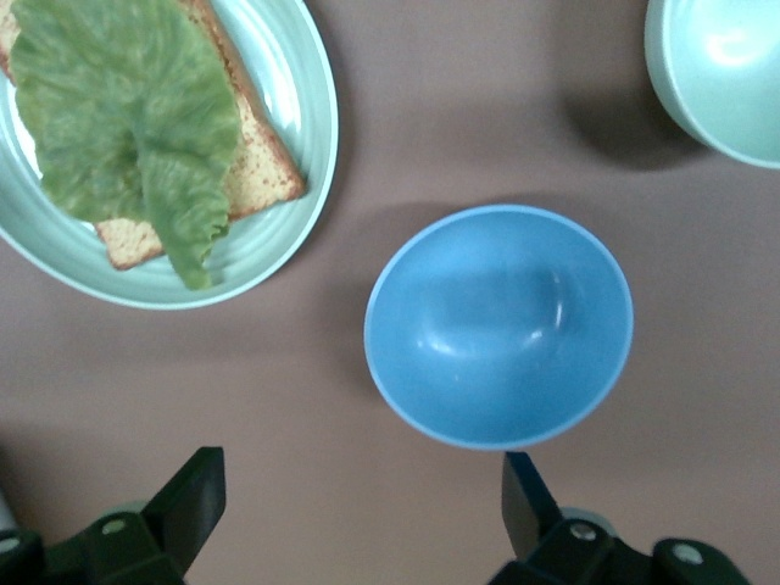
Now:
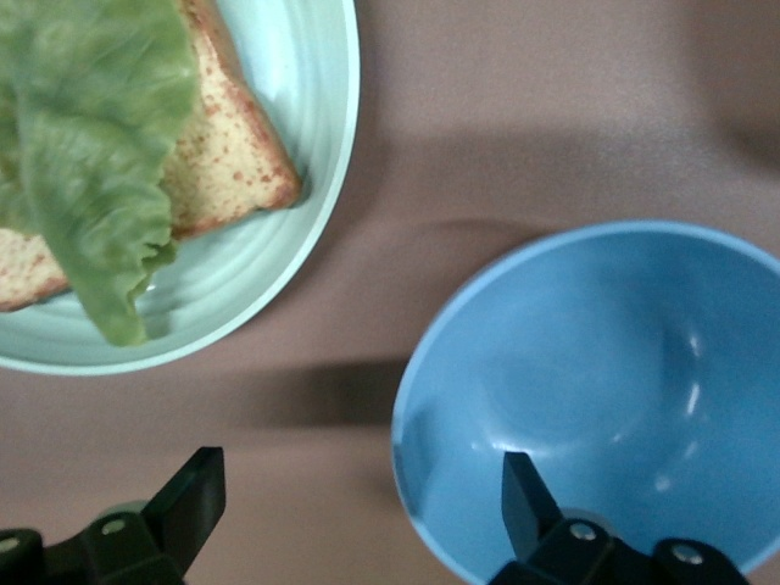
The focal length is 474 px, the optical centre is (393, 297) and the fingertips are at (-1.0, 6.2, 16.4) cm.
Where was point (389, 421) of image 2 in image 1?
[362, 330]
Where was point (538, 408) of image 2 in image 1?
[458, 321]
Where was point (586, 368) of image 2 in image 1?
[488, 295]
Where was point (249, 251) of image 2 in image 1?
[273, 227]
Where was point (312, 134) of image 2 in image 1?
[311, 151]
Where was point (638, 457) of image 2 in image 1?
[527, 354]
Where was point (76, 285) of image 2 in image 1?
[169, 252]
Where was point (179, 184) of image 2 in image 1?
[230, 187]
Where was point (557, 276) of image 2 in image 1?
[465, 236]
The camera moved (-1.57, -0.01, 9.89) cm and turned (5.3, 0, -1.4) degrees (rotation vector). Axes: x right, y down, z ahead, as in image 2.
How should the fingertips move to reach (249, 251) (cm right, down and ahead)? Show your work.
Same point in image 1: (273, 227)
Lens distortion: small
Corrected for the turn = (273, 227) rotated by (-5.3, 0, 1.4) degrees = (275, 268)
Shift in x = 275 - 249 = 26 px
Pixels from centre = 275 - 393 = -118 px
Depth = (focal length * move right - pixels from centre * move ahead) / shift = (474 * (-1.57) - (-118) * 9.89) / 26 = (-744.18 - (-1167.02)) / 26 = 422.84 / 26 = 16.3 cm
Right of the camera = (x - centre x) * depth / focal length = (249 - 393) * 16.3 / 474 = -5.0 cm
Down from the camera = (y - centre y) * depth / focal length = (251 - 297) * 16.3 / 474 = -1.6 cm
From the fingertips = (right, down, depth) - fingertips = (-5.0, -1.6, 16.3) - (-1.0, 6.2, 16.4) = (-4.0, -7.8, -0.1) cm
If I closed now, would that point be between the fingertips? no
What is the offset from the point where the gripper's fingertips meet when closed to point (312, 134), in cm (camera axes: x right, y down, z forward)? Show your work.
Same point in image 1: (311, 151)
Lens distortion: small
Corrected for the turn = (311, 151) rotated by (-5.3, 0, 1.4) degrees = (316, 196)
Shift in y = 196 - 134 = 62 px
Pixels from centre = 196 - 297 = -101 px
Depth = (focal length * move down - pixels from centre * move ahead) / shift = (474 * (-0.01) - (-101) * 9.89) / 62 = (-4.74 - (-998.89)) / 62 = 994.15 / 62 = 16.0 cm
Right of the camera = (x - centre x) * depth / focal length = (312 - 393) * 16.0 / 474 = -2.7 cm
Down from the camera = (y - centre y) * depth / focal length = (134 - 297) * 16.0 / 474 = -5.5 cm
From the fingertips = (right, down, depth) - fingertips = (-2.7, -5.5, 16.0) - (-1.0, 6.2, 16.4) = (-1.7, -11.7, -0.4) cm
If I closed now, would that point be between the fingertips? no
